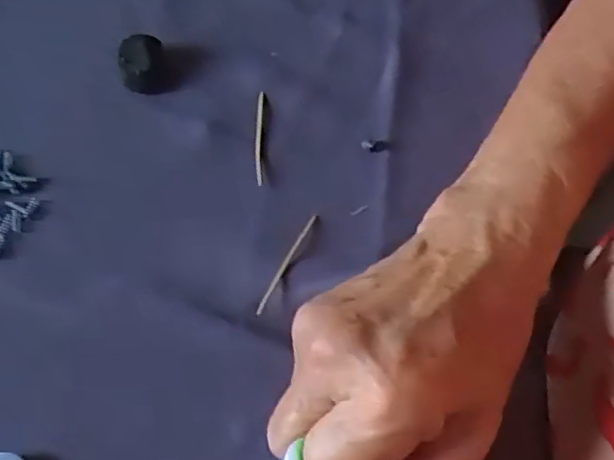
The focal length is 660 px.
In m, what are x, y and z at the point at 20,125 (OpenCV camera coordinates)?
(-0.146, -0.053, 0.335)

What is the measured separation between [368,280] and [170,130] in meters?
0.154

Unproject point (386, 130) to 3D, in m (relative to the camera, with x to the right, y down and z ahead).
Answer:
(0.041, -0.052, 0.342)

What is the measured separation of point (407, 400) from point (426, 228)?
75 millimetres

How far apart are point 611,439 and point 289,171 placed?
0.181 m

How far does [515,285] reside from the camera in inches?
8.57

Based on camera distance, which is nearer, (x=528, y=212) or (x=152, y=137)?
(x=528, y=212)

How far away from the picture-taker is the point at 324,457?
202 millimetres

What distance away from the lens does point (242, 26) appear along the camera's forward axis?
368mm

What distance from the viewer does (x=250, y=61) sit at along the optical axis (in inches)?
14.28

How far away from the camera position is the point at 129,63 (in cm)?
34.4

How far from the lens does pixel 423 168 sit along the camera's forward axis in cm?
33.1

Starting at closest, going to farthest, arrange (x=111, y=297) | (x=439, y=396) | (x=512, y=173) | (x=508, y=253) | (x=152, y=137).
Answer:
(x=439, y=396), (x=508, y=253), (x=512, y=173), (x=111, y=297), (x=152, y=137)

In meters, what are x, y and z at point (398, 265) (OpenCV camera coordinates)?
(0.032, 0.012, 0.230)

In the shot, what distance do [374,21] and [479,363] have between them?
0.244m

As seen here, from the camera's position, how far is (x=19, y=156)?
1.057 feet

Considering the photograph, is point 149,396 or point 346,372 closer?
point 346,372

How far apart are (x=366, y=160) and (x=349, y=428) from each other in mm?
167

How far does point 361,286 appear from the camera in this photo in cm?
22.7

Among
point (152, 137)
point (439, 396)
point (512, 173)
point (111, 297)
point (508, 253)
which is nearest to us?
point (439, 396)

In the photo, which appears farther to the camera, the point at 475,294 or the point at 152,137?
the point at 152,137

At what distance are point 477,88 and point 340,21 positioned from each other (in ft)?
0.289

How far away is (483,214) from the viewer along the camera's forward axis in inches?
9.22
